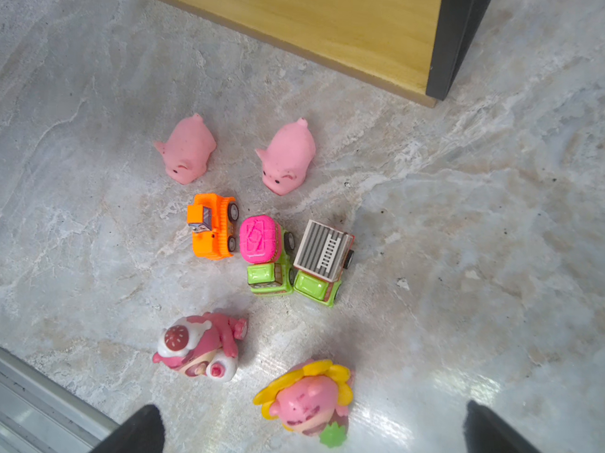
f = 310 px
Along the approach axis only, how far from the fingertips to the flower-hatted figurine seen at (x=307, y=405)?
Approximately 2.0 inches.
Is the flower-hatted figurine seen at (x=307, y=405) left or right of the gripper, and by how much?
Should be 0.1 inches left.
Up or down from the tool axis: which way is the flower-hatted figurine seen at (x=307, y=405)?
It's down.
